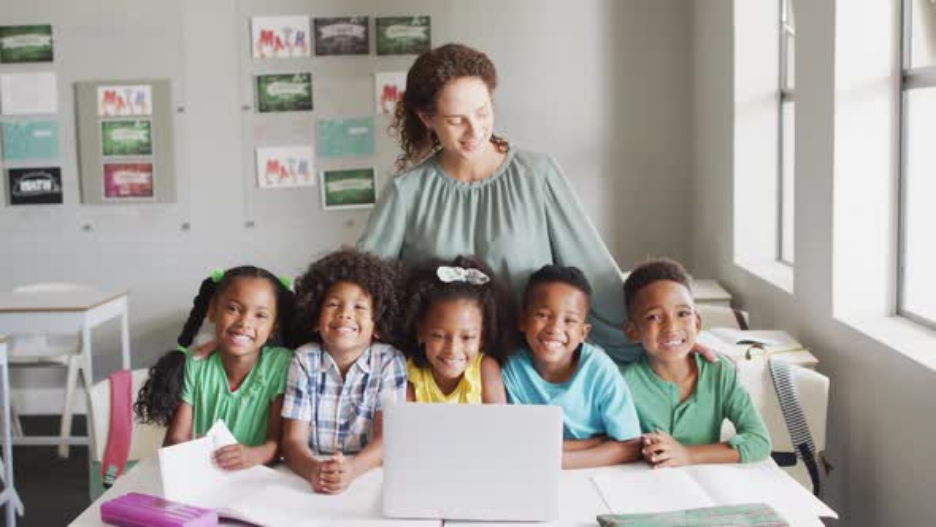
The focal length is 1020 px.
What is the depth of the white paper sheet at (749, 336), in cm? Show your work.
Edges: (714, 335), (795, 339)
Real span ≈ 24.3 cm
Apparent span = sqrt((795 - 714)^2 + (339 - 335)^2) = 81 px
Depth = focal length * real span / apparent span = 1020 * 24.3 / 81 = 306.0 cm
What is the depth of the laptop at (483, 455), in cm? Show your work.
Edges: (382, 461), (561, 465)
Real span ≈ 28.2 cm
Apparent span = sqrt((561 - 382)^2 + (465 - 461)^2) = 179 px
Depth = focal length * real span / apparent span = 1020 * 28.2 / 179 = 160.7 cm
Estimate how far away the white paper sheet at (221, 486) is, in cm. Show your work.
Edges: (160, 473), (277, 473)
Real span ≈ 20.1 cm
Apparent span = 277 - 160 = 117 px
Depth = focal length * real span / apparent span = 1020 * 20.1 / 117 = 175.2 cm
